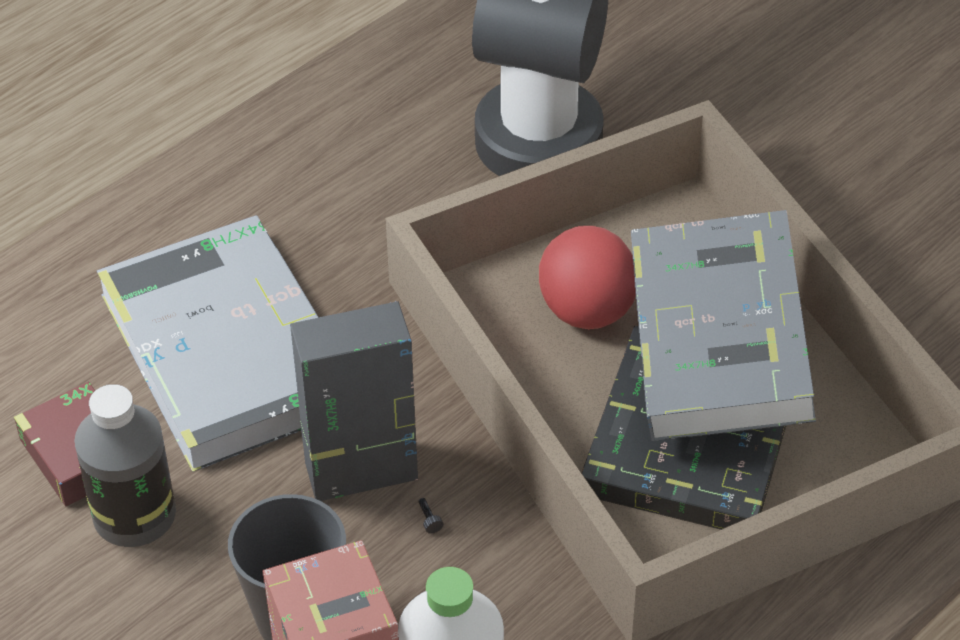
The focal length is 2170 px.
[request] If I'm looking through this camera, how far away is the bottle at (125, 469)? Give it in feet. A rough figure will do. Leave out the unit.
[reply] 5
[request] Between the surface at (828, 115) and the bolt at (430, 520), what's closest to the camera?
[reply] bolt at (430, 520)
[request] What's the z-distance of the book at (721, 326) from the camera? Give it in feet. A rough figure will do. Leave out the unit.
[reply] 5
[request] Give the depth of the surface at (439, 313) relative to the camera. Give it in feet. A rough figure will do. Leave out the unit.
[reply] 6
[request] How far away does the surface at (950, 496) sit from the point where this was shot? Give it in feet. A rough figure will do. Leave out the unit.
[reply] 5
